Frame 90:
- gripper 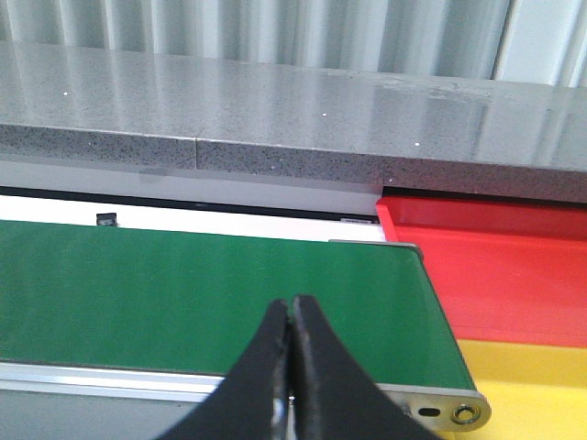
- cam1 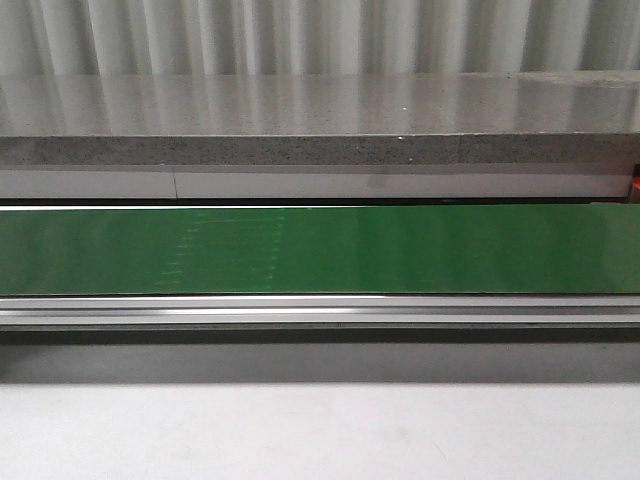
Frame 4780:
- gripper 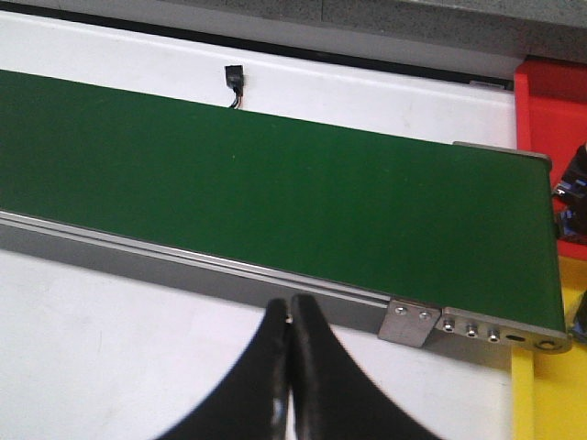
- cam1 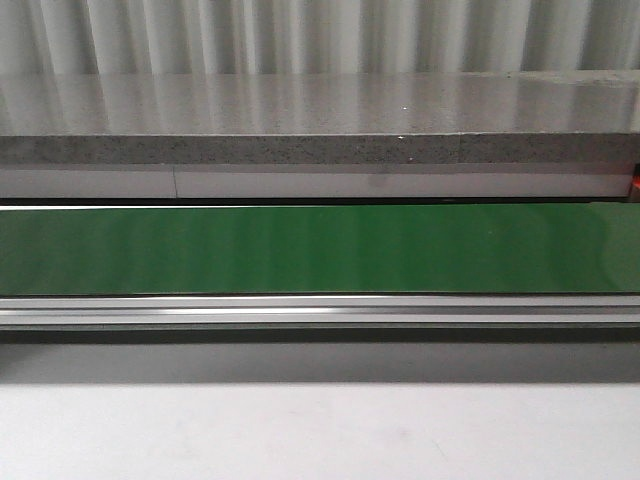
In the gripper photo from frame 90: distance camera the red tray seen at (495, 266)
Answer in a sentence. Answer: It's 486 mm away.
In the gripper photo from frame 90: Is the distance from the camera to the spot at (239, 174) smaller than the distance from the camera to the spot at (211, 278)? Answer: No
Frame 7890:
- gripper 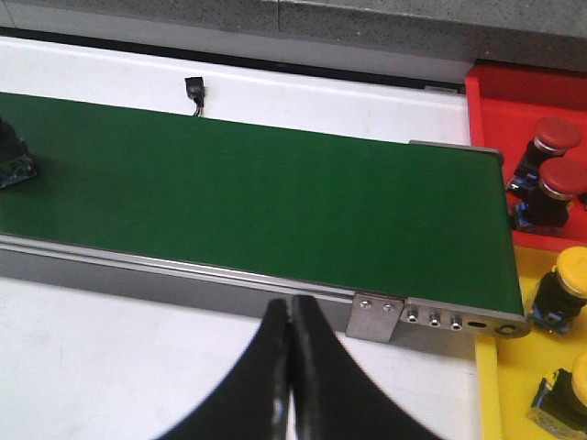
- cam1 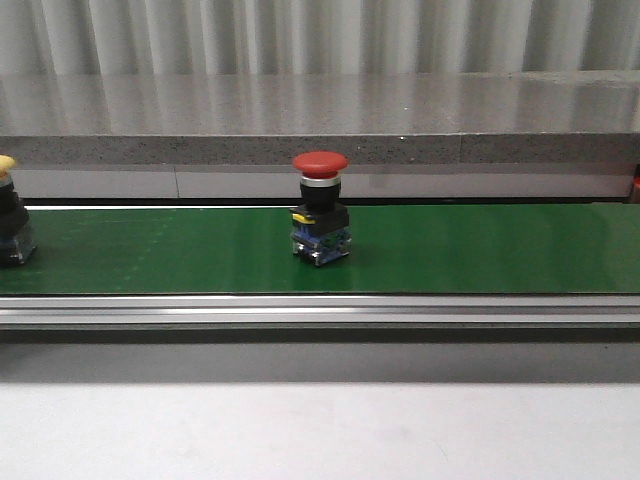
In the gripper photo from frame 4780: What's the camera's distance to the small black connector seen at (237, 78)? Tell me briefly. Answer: Around 519 mm.
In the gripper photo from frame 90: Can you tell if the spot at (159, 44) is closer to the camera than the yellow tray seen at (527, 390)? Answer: No
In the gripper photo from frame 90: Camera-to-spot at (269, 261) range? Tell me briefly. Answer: 343 mm from the camera.
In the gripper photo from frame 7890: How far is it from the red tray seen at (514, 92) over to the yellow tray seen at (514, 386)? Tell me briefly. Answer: Roughly 332 mm in a straight line.
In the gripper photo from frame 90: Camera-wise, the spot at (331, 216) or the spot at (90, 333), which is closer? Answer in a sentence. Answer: It looks like the spot at (90, 333) is nearer.
